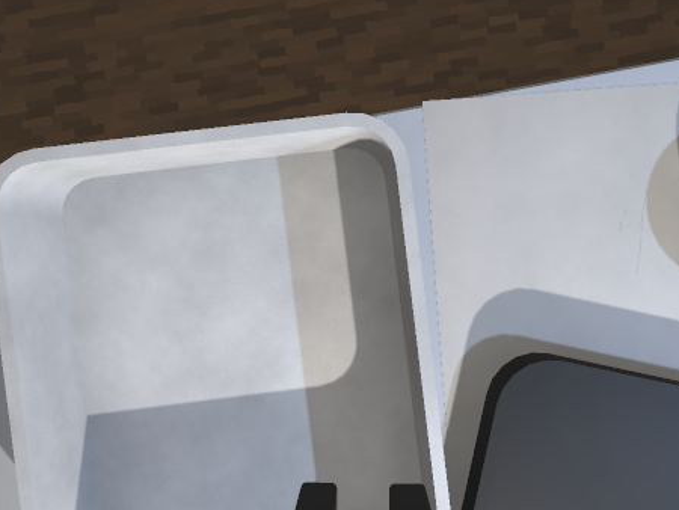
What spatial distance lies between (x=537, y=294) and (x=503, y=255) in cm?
3.3

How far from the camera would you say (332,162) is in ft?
1.027

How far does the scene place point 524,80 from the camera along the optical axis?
1023 millimetres

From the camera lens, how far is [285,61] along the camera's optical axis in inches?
40.29

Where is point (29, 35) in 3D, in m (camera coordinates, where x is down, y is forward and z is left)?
(-0.435, 1.023, 0.614)

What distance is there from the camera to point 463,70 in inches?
40.28

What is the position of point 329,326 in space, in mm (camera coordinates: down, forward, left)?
(44, 315, 6)

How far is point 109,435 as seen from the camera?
1.041ft

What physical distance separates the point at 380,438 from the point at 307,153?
0.593ft

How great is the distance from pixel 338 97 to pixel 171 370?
814mm

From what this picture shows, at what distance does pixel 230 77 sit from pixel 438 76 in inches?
16.45

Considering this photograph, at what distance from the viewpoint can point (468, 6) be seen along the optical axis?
102.0cm

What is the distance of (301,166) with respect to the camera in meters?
0.313

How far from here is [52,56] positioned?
1024mm
